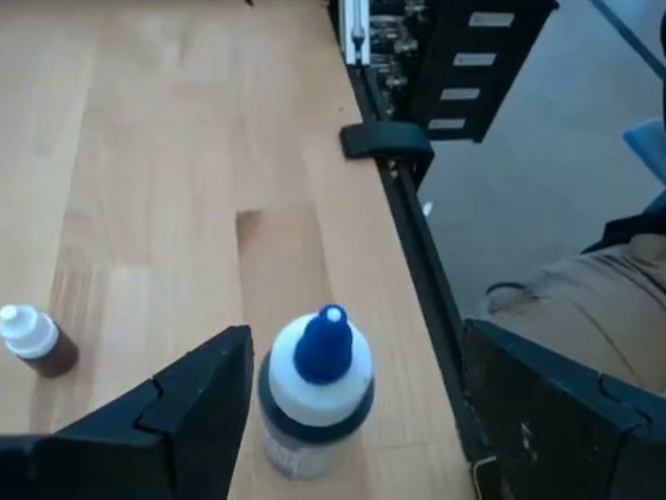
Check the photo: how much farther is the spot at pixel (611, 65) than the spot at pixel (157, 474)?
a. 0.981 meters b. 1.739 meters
b.
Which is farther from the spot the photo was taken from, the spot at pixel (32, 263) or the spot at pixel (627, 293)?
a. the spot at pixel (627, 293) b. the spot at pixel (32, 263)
a.
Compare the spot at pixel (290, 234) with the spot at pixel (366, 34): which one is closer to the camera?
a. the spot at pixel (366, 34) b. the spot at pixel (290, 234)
b.
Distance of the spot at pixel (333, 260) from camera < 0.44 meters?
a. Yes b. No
a.
